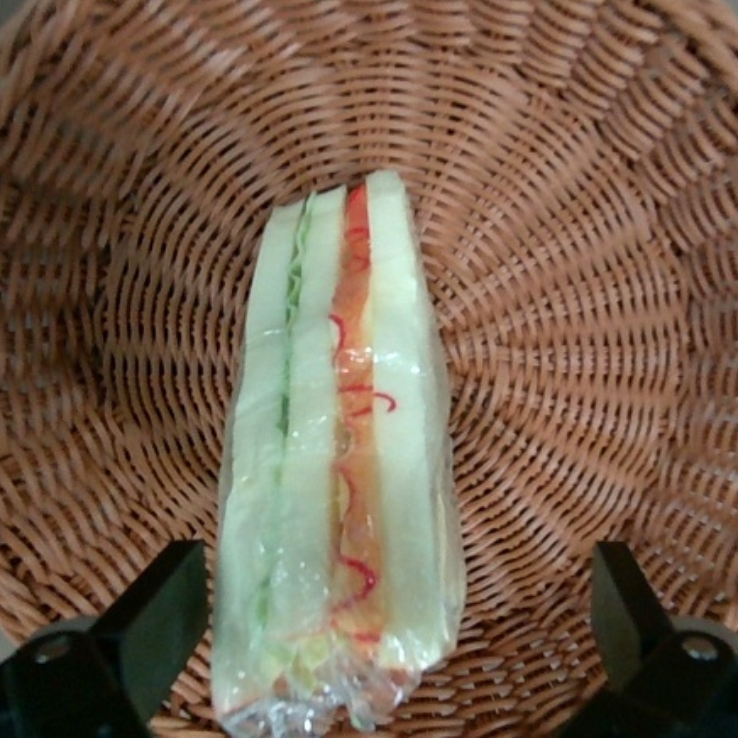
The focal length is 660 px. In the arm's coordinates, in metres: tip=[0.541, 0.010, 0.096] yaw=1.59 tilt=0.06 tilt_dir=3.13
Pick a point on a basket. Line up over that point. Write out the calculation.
Basket: pixel (654, 264)
Going straight down, the gripper lands at: (404, 550)
Error right in the picture ~ 0.084 m
Error up in the picture ~ 0.070 m
Picture right, in the arm's axes = (cos(yaw), sin(yaw)) = (cos(1.59), sin(1.59)) = (-0.019, 1.000)
Picture up, in the arm's axes = (-sin(yaw), cos(yaw)) = (-1.000, -0.019)
Move = error right * picture right + error up * picture up = 0.084 * (-0.019, 1.000) + 0.070 * (-1.000, -0.019) = (-0.072, 0.083) m
New position = tip + move = (0.541, 0.010) + (-0.072, 0.083) = (0.469, 0.093) m
Distance to move = sqrt((-0.072)**2 + 0.083**2) = 0.110 m
Lined up before the move (within 0.02 m)? 0.110 >= 0.02, so no
